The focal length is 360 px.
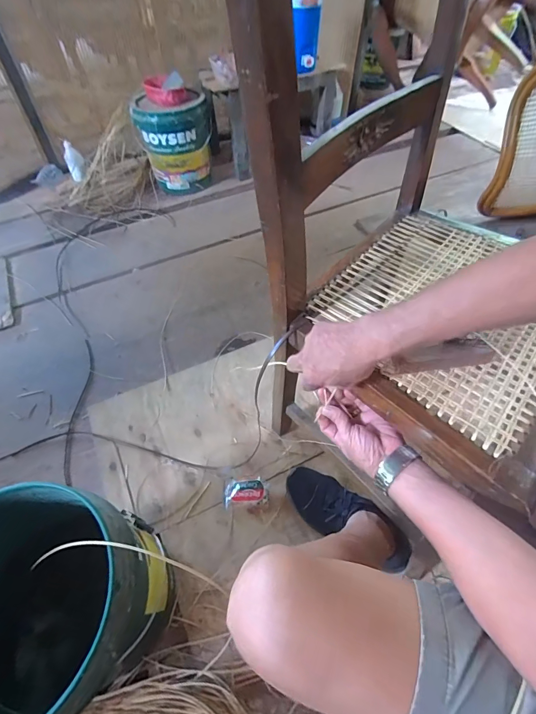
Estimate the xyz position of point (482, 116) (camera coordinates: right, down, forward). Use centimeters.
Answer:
(111.5, -125.0, 187.5)

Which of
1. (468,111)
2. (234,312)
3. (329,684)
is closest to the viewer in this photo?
(329,684)

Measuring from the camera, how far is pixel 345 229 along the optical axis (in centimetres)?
140.0

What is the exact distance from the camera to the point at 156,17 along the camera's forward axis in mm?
1627

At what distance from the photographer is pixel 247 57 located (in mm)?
307

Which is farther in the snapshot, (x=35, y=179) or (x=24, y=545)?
(x=35, y=179)

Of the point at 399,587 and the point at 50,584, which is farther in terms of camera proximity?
the point at 50,584

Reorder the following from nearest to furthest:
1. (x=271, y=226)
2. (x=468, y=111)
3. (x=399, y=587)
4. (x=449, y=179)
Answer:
(x=399, y=587)
(x=271, y=226)
(x=449, y=179)
(x=468, y=111)

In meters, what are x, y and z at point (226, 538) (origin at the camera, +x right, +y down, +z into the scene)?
(-0.089, 0.385, 0.765)

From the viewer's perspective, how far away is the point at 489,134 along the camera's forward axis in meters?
1.77

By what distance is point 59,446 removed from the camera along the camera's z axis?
0.91 metres

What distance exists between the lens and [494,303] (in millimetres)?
331

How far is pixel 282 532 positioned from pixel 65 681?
16.60 inches

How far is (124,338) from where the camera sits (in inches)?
44.01

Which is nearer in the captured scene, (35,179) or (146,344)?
(146,344)

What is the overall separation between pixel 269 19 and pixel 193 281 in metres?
0.96

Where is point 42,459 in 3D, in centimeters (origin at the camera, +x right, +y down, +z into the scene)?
(-55.0, 25.1, 88.3)

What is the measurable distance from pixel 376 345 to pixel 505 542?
0.23 meters

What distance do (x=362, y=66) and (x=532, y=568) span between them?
2521 mm

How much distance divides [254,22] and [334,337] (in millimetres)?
301

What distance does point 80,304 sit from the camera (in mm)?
1225

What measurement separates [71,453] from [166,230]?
3.073ft

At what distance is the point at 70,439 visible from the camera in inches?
36.06
